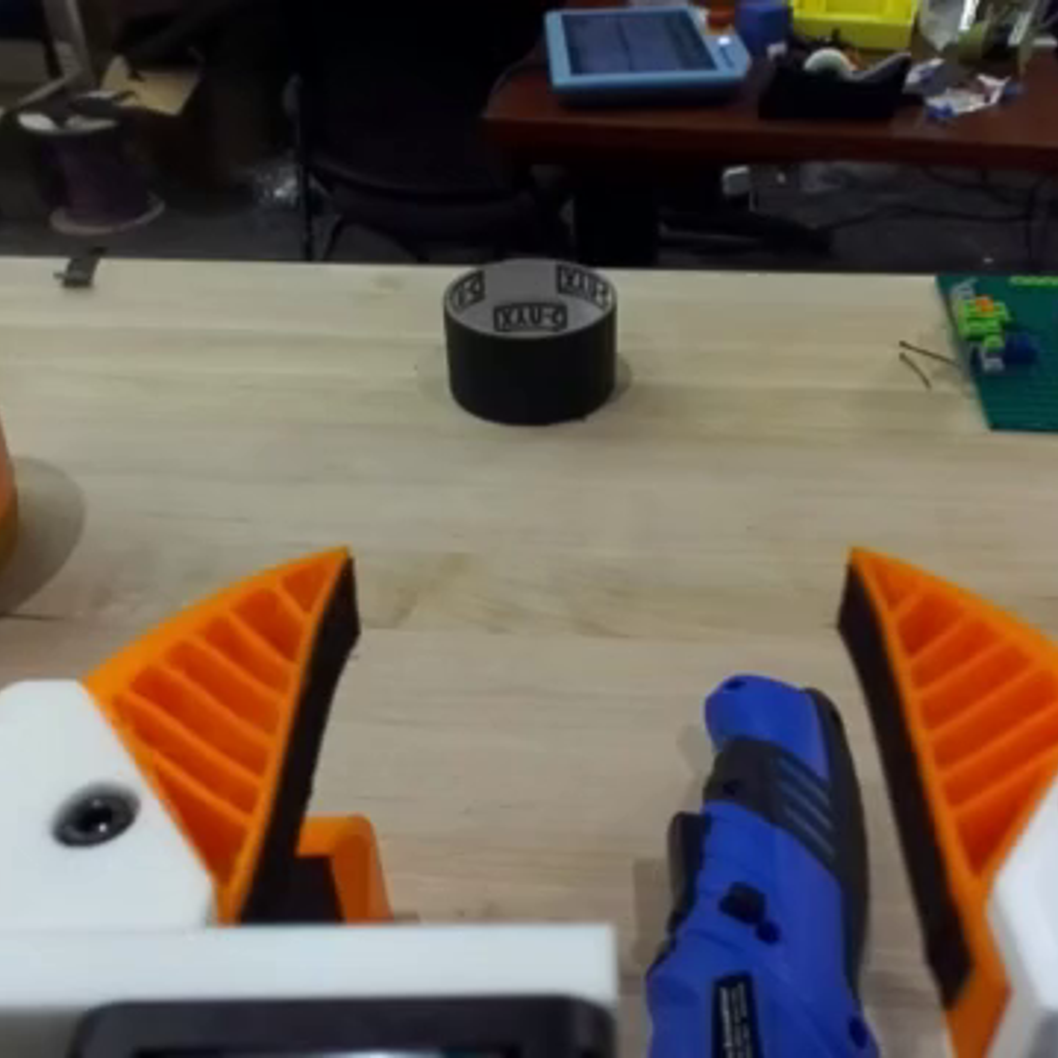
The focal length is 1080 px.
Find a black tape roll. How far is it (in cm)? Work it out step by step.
Position in the image: (530, 310)
Opposite edges: (448, 342), (615, 342)
Apparent size = 615 − 448 = 167 px
Real size ≈ 7.9 cm
Distance = focal length × real size ÷ apparent size = 1080 × 7.9 ÷ 167 = 51.1 cm
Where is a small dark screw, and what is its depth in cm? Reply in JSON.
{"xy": [98, 818], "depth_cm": 12.3}
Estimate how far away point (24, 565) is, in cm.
43.7
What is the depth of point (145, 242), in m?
3.01
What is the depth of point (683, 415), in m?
0.53
